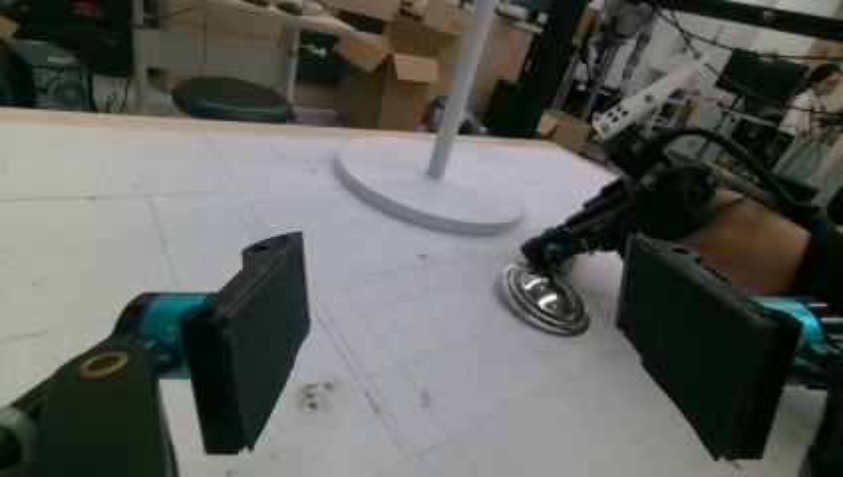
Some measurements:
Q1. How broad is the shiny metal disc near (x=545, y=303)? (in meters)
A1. Around 0.069 meters across.

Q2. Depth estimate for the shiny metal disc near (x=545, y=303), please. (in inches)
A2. Depth: 12.3 inches.

